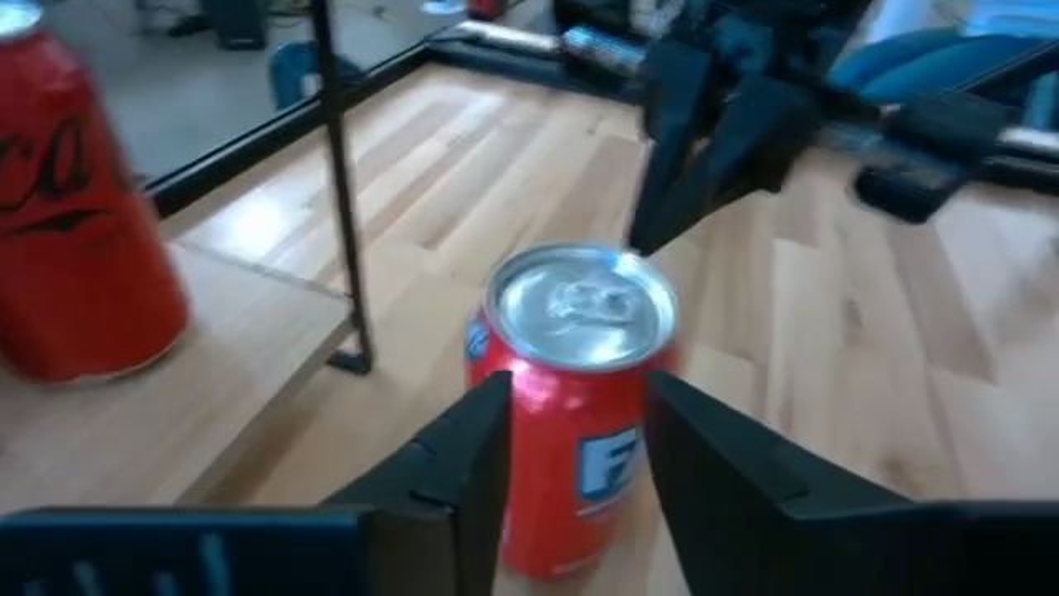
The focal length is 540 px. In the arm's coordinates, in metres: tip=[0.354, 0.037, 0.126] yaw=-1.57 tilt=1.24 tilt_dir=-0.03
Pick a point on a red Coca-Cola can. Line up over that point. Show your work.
Red Coca-Cola can: at (75, 216)
Spot straight below the gripper: below the image
Gap right in the image: about -0.156 m
Gap up in the image: about 0.075 m
Image right, in the arm's axes = (cos(yaw), sin(yaw)) = (cos(-1.57), sin(-1.57)) = (0.001, -1.000)
Image up, in the arm's axes = (-sin(yaw), cos(yaw)) = (1.000, 0.001)
Move = gap right * image right + gap up * image up = -0.156 * (0.001, -1.000) + 0.075 * (1.000, 0.001) = (0.075, 0.156) m
Goal = tip + move = (0.354, 0.037) + (0.075, 0.156) = (0.429, 0.193) m
Length of the move = sqrt(0.075^2 + 0.156^2) = 0.173 m
Lined up already (within 0.02 m)? 0.173 >= 0.02, so no
